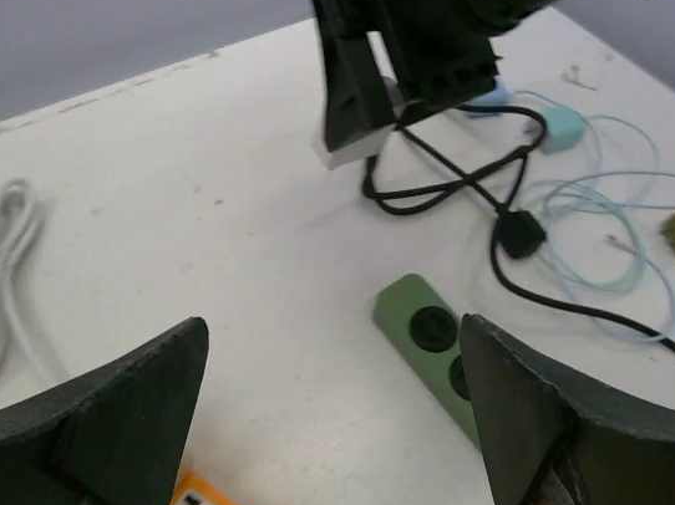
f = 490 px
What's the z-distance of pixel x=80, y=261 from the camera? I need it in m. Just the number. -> 0.41
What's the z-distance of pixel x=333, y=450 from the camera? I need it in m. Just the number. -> 0.34
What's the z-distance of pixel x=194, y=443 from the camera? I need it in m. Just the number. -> 0.34
